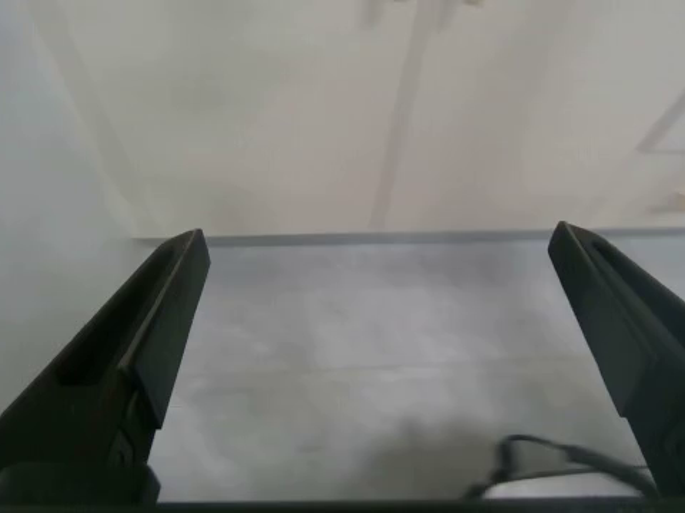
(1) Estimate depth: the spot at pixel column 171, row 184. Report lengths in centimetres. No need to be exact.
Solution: Roughly 68 cm
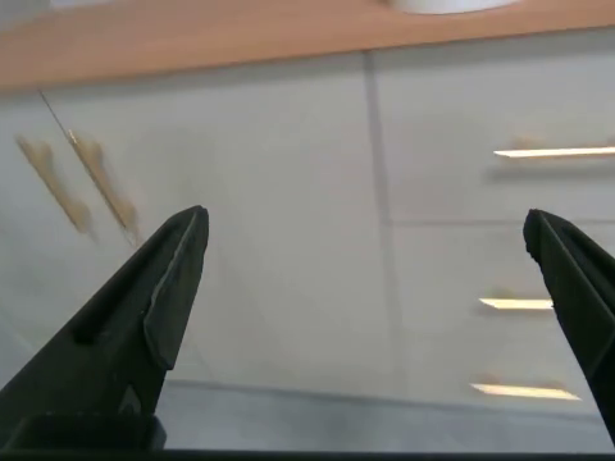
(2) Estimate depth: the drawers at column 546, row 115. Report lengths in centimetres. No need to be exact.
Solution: Roughly 40 cm
